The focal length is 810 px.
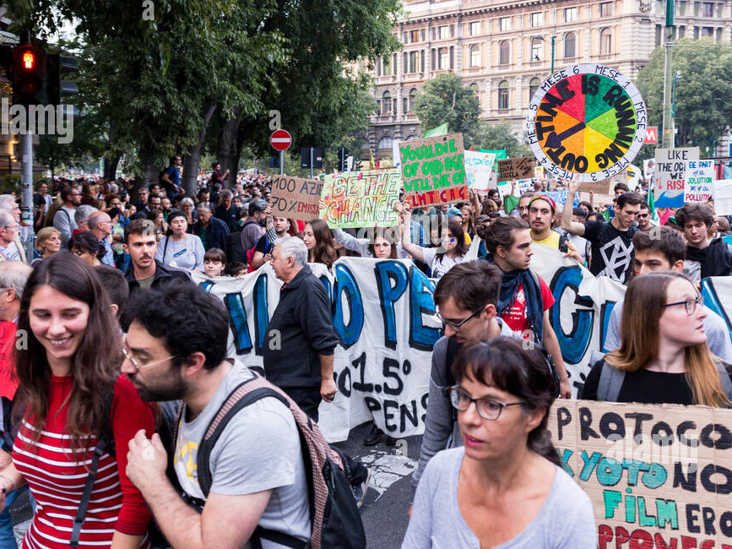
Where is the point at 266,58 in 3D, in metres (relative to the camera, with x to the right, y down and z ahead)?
(-2.30, -5.00, 18.91)

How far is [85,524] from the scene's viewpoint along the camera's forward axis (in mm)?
2516

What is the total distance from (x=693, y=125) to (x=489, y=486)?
62.6m

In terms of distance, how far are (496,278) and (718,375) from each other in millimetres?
943

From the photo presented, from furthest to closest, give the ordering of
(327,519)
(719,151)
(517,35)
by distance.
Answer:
(517,35) → (719,151) → (327,519)

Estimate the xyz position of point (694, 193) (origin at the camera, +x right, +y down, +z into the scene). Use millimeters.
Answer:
(5125, -1258, 12445)

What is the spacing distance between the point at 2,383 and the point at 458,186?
5.28 meters

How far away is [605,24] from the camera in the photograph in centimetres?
7241

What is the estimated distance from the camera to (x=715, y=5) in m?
71.0

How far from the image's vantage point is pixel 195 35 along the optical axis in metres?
11.7

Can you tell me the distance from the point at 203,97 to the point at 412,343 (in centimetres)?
1366

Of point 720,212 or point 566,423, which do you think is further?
point 720,212

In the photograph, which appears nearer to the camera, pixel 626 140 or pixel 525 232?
pixel 525 232

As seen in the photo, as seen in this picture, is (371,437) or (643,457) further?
(371,437)

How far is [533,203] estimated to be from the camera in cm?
708

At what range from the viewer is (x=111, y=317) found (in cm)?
264

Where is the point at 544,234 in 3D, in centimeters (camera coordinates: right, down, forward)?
(155, -35, 698)

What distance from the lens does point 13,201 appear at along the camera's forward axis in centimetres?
875

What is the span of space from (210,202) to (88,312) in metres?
16.8

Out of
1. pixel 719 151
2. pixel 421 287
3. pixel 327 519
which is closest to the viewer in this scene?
pixel 327 519

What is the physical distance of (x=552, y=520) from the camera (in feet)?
6.38

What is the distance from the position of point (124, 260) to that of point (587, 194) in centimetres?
908

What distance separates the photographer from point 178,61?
1722 centimetres
